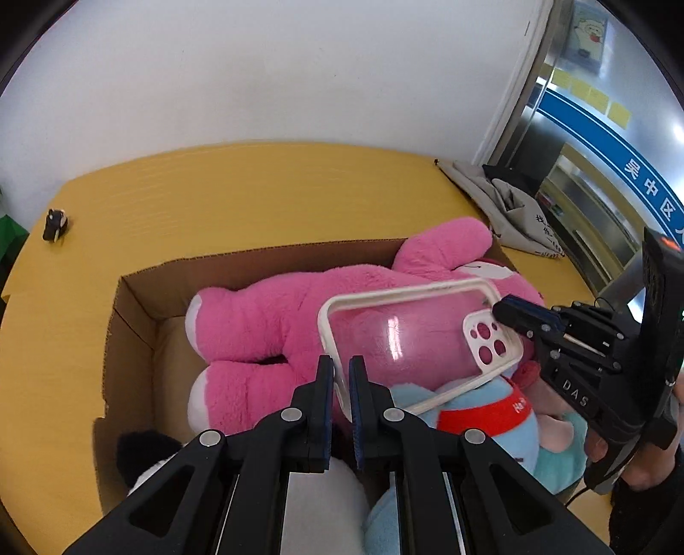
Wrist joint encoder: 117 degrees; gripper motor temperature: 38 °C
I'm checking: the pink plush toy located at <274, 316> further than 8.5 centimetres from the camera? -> yes
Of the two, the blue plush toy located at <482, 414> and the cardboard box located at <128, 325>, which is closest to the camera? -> the blue plush toy
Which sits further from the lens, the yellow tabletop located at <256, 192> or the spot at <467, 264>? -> the yellow tabletop located at <256, 192>
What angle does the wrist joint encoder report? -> The wrist joint encoder reports 117 degrees.
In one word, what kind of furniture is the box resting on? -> Table
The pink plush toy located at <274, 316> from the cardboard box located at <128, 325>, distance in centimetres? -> 13.7 centimetres
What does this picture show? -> A black gripper reaches over an open cardboard box of plush toys with a clear, white-rimmed plastic item in front of it, while a person's hand holds another black device at the right.
